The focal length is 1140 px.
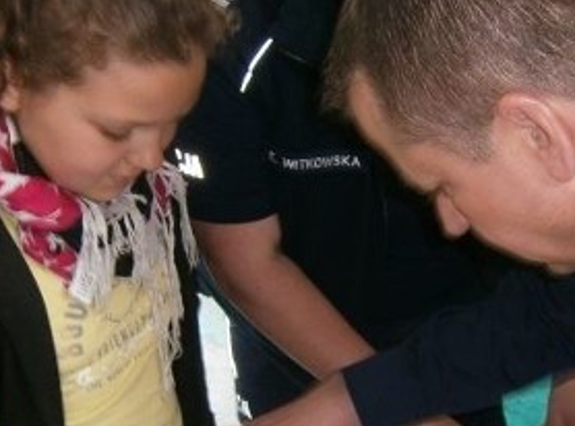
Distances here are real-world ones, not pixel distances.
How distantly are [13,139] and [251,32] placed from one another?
46cm

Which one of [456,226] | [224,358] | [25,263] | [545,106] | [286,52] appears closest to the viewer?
[545,106]

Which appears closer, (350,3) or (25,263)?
(350,3)

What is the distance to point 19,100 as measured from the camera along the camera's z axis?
4.26ft

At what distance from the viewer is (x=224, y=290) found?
1802 millimetres

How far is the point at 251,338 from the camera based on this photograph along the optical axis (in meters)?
1.89

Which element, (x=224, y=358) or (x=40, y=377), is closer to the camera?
(x=40, y=377)

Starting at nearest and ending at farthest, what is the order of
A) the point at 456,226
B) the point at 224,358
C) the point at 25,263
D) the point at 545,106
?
the point at 545,106 → the point at 456,226 → the point at 25,263 → the point at 224,358

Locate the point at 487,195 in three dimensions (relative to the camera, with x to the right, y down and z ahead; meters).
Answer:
(0.17, -0.02, 0.96)

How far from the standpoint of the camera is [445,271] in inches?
72.5

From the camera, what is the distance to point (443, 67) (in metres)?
0.89

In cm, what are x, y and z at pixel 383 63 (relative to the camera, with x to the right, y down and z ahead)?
(8, -12, 94)

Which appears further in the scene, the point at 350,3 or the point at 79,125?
the point at 79,125

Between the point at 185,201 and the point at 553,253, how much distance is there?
2.22 ft

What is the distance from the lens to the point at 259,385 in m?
1.91

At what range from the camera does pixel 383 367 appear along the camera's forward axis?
155cm

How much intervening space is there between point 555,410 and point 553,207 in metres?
0.79

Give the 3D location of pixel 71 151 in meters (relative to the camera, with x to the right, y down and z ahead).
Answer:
(-0.24, -0.07, 1.31)

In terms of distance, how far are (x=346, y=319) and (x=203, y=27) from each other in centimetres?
64

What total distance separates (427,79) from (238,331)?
42.3 inches

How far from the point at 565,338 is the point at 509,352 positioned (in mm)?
78

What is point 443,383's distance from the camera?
1520mm

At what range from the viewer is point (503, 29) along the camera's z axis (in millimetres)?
875
